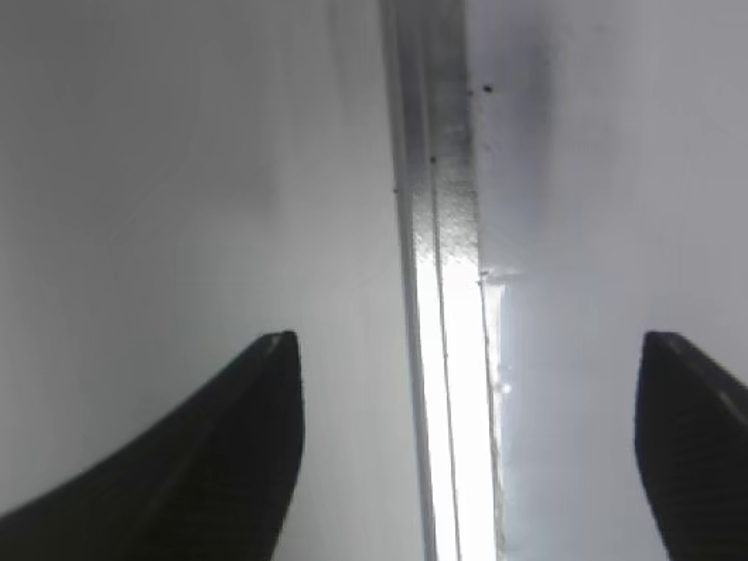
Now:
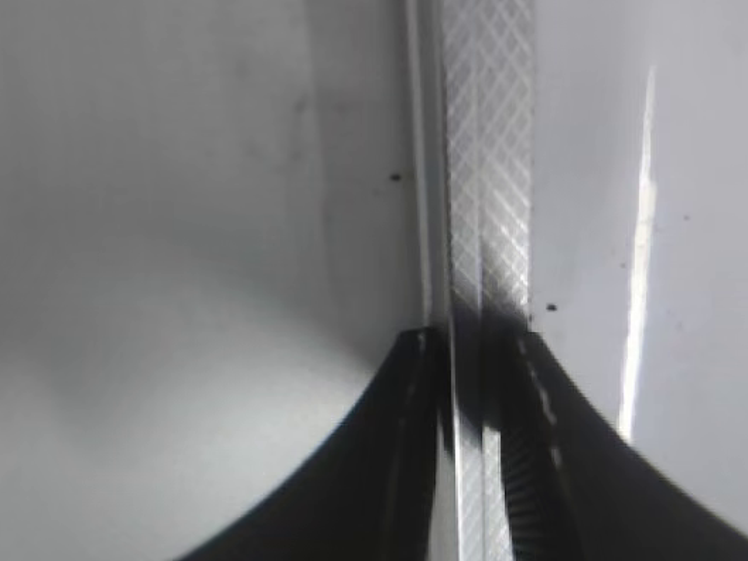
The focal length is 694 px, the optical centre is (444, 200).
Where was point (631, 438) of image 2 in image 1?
[564, 242]
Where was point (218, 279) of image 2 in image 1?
[252, 57]
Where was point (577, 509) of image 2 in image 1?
on the gripper
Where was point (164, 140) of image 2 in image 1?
out of view
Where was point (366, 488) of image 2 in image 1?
on the gripper
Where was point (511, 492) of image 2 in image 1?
on the gripper
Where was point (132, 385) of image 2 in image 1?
[198, 132]
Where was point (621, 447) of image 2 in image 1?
on the gripper
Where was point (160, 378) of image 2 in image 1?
[215, 130]
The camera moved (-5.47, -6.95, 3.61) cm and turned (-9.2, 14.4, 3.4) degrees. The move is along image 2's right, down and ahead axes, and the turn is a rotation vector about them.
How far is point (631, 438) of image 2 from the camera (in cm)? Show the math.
Same point in image 1: (564, 242)
Lens distortion: small
Without the rotation = (564, 242) rotated by (9.2, -14.4, -3.4) degrees = (387, 128)
Parallax in y = 128 - 438 = -310 px
Pixels from centre = 128 - 200 = -72 px
Depth = (focal length * move down - pixels from centre * move ahead) / parallax = (694 * (-6.95) - (-72) * 3.61) / (-310) = (-4823.3 - (-259.92)) / (-310) = -4563.38 / (-310) = 14.7 cm
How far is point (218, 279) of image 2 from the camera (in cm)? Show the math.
Same point in image 1: (252, 57)
Lens distortion: small
Without the rotation = (252, 57) rotated by (9.2, -14.4, -3.4) degrees = (16, -70)
Parallax in y = -70 - 279 = -349 px
Pixels from centre = -70 - 200 = -270 px
Depth = (focal length * move down - pixels from centre * move ahead) / parallax = (694 * (-6.95) - (-270) * 3.61) / (-349) = (-4823.3 - (-974.7)) / (-349) = -3848.6 / (-349) = 11.0 cm
